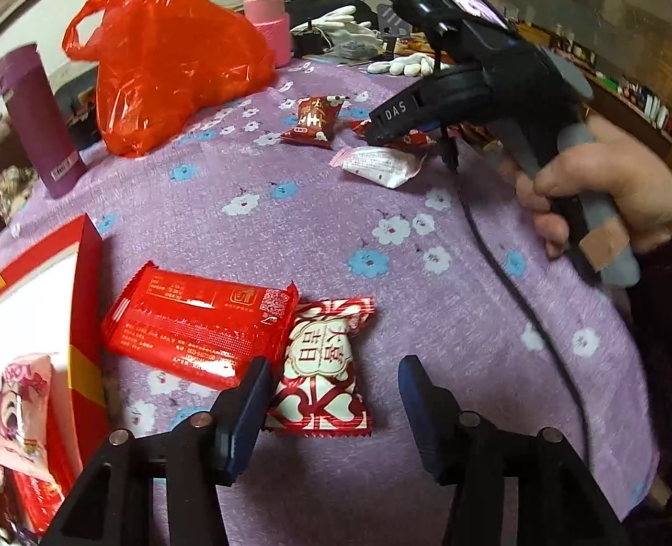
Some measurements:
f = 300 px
**Question:** Estimate depth: the red-and-white heart-patterned candy. (Unit: inches) Just the number.
**Answer:** 4.5

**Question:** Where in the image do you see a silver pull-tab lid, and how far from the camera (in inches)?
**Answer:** not in this picture

**Question:** How far off is the point at (516, 213) from whoever took this picture? (Unit: inches) Just the number.
**Answer:** 7.6

**Question:** Say whether the point at (380, 114) sits closer to the lens than the point at (350, 203) does. Answer yes or no.
**Answer:** yes

